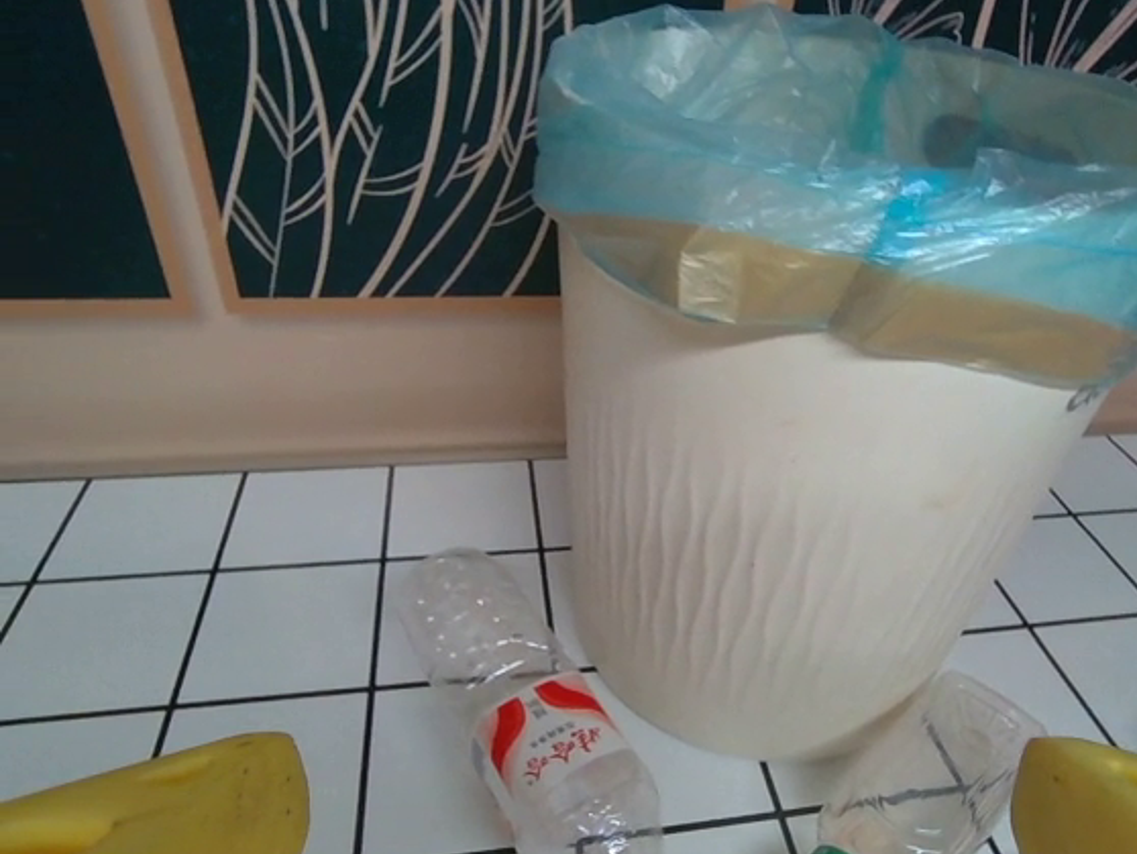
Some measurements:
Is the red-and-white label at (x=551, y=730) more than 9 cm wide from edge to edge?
No.
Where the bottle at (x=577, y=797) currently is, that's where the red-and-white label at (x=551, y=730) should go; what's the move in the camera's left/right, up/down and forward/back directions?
Right 1 cm / down 2 cm / back 2 cm.
